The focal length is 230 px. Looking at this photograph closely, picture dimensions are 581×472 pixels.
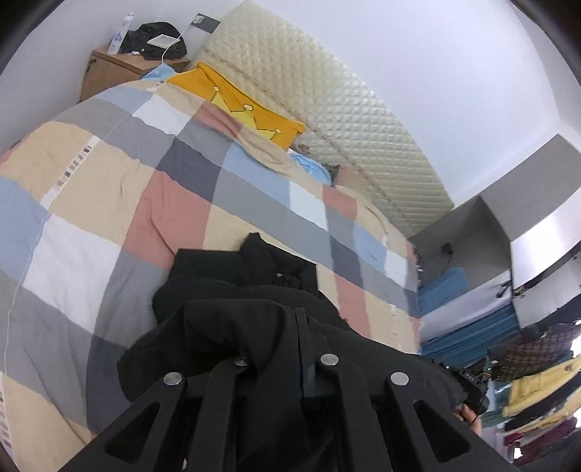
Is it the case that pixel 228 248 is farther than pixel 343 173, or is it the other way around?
pixel 343 173

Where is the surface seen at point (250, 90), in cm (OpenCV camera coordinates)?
(-18.8, -70.5, 92.0)

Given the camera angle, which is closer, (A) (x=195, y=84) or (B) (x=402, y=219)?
(A) (x=195, y=84)

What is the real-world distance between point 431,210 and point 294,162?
0.99 metres

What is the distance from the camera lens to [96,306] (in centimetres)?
25.2

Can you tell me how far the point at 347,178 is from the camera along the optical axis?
1133mm

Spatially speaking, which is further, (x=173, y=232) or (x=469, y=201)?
(x=469, y=201)

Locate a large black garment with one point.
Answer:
(230,293)

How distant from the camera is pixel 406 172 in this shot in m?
1.16

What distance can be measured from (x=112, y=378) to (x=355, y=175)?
1279mm

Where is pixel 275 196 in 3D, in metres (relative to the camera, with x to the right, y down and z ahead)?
(-0.049, -0.134, 0.760)

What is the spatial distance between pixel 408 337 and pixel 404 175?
0.89 metres

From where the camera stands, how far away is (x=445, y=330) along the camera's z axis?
1.62 m

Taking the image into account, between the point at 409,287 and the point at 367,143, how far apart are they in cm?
82.6

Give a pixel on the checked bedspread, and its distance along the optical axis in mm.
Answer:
[104,204], 345 mm

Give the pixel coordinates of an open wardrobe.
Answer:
(529,293)

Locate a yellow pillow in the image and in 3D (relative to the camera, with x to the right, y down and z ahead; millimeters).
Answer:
(245,104), at (-189, -567, 847)

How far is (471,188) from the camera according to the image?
1.21 m

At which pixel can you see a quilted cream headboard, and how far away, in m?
(326, 107), 0.993 m

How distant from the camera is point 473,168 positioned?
44.38 inches

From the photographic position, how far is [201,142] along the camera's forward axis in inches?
25.30

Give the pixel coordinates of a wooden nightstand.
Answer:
(116, 67)

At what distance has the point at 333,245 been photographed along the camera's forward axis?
83.9 cm
